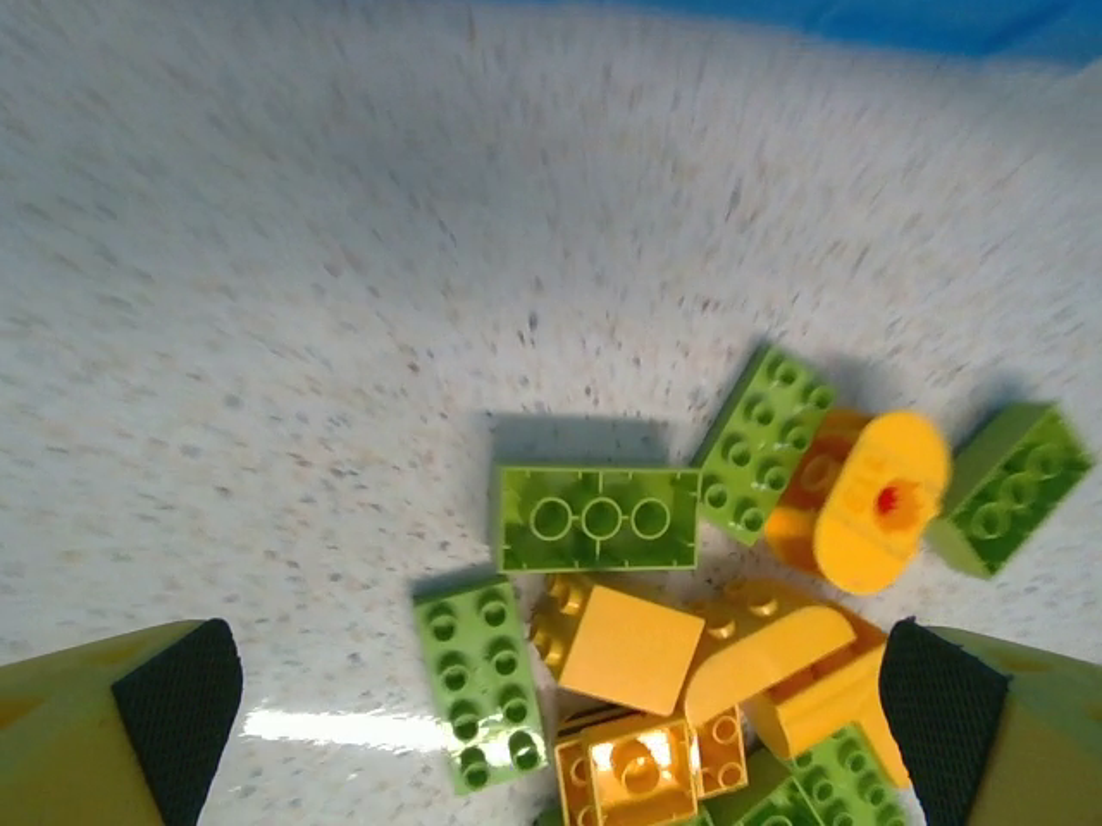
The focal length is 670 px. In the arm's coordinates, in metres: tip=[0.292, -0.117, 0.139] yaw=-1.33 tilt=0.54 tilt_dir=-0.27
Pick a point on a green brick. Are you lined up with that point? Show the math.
Green brick: pixel (472, 635)
Going straight down, the gripper lands at: (452, 515)
Gap right in the picture ≈ 0.005 m
Gap up in the picture ≈ -0.036 m
Picture right, in the arm's axes = (cos(yaw), sin(yaw)) = (cos(-1.33), sin(-1.33)) = (0.238, -0.971)
Picture up, in the arm's axes = (-sin(yaw), cos(yaw)) = (0.971, 0.238)
Move = gap right × picture right + gap up × picture up = 0.005 × (0.238, -0.971) + (-0.036) × (0.971, 0.238) = (-0.034, -0.013) m
Target = tip + move = (0.292, -0.117) + (-0.034, -0.013) = (0.258, -0.130) m
Length of the move = √((-0.034)² + (-0.013)²) = 0.036 m
Lined up (within 0.02 m)? 0.036 ≥ 0.02, so no
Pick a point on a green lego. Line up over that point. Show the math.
Green lego: pixel (1023, 463)
Going straight down, the gripper lands at: (452, 515)
Gap right in the picture ≈ 0.206 m
Gap up in the picture ≈ 0.013 m
Picture right, in the arm's axes = (cos(yaw), sin(yaw)) = (cos(-1.33), sin(-1.33)) = (0.238, -0.971)
Picture up, in the arm's axes = (-sin(yaw), cos(yaw)) = (0.971, 0.238)
Move = gap right × picture right + gap up × picture up = 0.206 × (0.238, -0.971) + 0.013 × (0.971, 0.238) = (0.062, -0.197) m
Target = tip + move = (0.292, -0.117) + (0.062, -0.197) = (0.354, -0.314) m
Length of the move = √(0.062² + (-0.197)²) = 0.207 m
Lined up already (within 0.02 m)? 0.207 ≥ 0.02, so no
